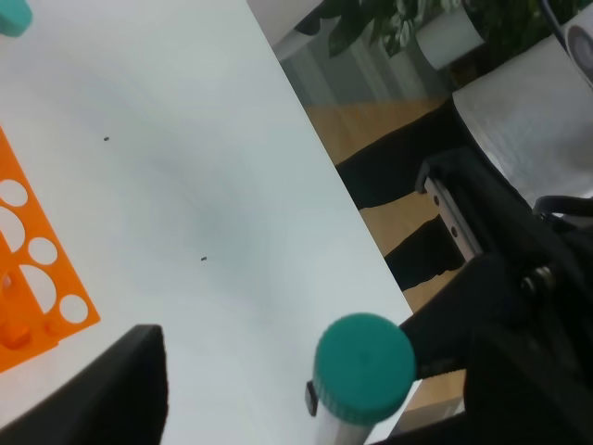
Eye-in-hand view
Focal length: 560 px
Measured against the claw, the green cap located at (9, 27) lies left.
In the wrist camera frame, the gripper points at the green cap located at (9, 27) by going up.
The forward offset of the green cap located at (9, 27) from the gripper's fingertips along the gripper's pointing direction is 30.6 cm.
